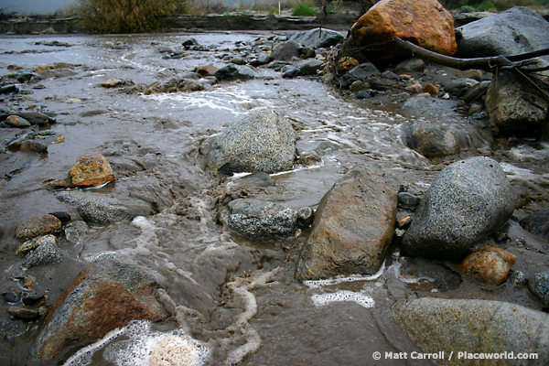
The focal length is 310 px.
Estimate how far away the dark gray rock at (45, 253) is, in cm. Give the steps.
Edge pixels: (22, 263), (62, 255)
Physical size ≈ 32.3 cm
Size in pixels = √((62 - 22)² + (263 - 255)²) = 41 px
Depth = focal length · physical size / size in pixels = 310 · 32.3 / 41 = 244.2 cm
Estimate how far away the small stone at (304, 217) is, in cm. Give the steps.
Edge pixels: (305, 206), (305, 227)
Physical size ≈ 21.0 cm
Size in pixels = 227 - 206 = 21 px
Depth = focal length · physical size / size in pixels = 310 · 21.0 / 21 = 310.0 cm
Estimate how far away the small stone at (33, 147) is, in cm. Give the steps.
Edge pixels: (20, 144), (47, 148)
Physical size ≈ 37.5 cm
Size in pixels = √((47 - 20)² + (148 - 144)²) = 27 px
Depth = focal length · physical size / size in pixels = 310 · 37.5 / 27 = 430.6 cm
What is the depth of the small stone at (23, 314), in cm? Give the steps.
Edge pixels: (7, 309), (38, 316)
Physical size ≈ 20.7 cm
Size in pixels = √((38 - 7)² + (316 - 309)²) = 32 px
Depth = focal length · physical size / size in pixels = 310 · 20.7 / 32 = 200.5 cm
